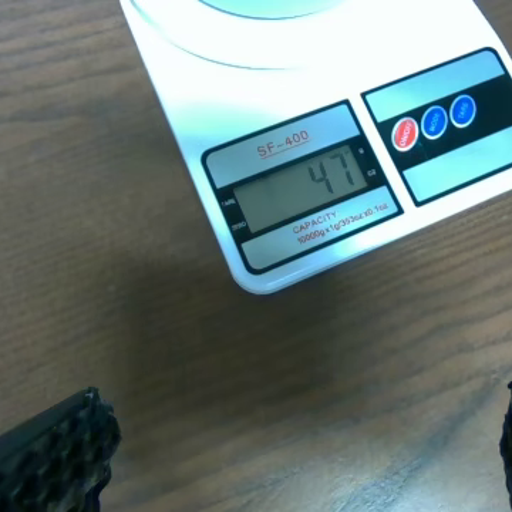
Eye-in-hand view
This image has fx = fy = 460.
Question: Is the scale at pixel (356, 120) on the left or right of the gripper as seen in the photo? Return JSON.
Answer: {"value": "right"}

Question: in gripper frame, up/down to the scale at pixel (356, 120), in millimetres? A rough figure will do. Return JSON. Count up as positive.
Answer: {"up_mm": 38}

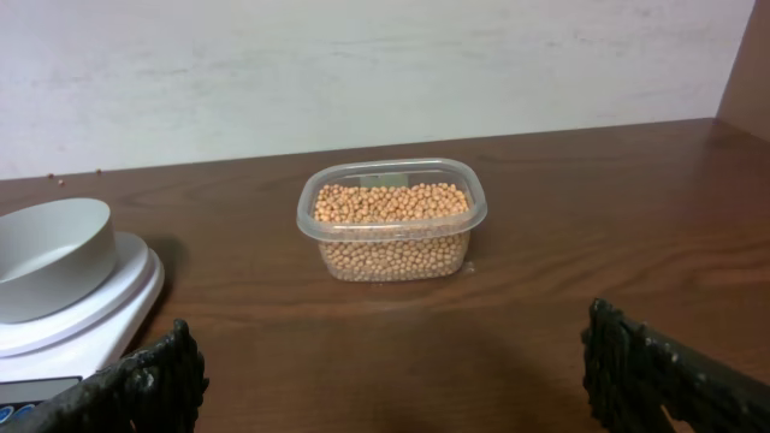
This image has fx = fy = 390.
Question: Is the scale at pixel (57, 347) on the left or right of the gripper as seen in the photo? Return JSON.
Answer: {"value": "left"}

